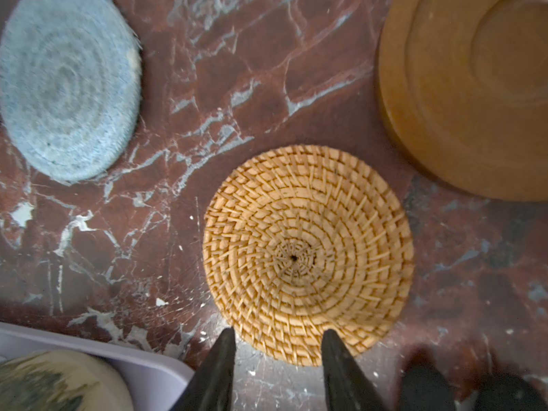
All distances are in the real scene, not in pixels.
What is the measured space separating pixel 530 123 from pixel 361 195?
0.07 m

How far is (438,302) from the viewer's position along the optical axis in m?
0.11

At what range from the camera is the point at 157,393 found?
14.4 cm

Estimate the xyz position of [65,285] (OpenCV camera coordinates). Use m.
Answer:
(-0.143, 0.051, 0.159)

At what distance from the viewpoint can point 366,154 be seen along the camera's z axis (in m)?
0.11

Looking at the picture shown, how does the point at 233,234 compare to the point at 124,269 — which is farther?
the point at 124,269

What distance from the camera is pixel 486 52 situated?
0.298 feet

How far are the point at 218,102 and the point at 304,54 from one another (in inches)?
1.95

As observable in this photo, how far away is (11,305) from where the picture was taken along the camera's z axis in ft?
0.57

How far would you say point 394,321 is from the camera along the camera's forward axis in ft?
0.37

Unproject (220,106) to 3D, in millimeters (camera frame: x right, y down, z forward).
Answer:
(-29, -49, 124)

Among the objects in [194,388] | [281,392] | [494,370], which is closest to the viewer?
[194,388]

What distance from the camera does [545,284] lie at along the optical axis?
0.324ft

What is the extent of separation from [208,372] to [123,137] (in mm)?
124

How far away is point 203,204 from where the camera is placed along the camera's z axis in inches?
5.20

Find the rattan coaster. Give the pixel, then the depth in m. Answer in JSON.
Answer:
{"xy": [307, 252], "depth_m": 0.118}

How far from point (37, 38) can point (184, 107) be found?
0.10 meters
